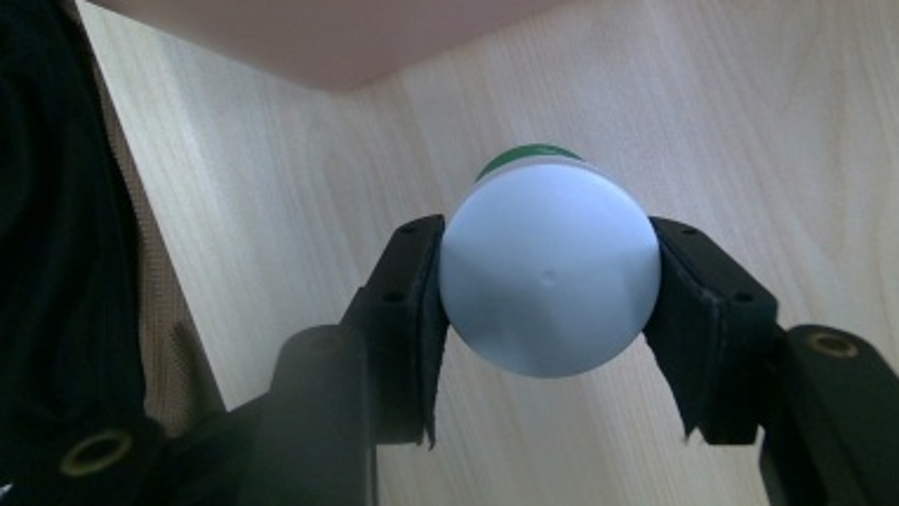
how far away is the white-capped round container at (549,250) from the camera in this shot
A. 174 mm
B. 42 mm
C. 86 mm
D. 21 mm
C.
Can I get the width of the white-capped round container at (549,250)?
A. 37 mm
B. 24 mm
A.
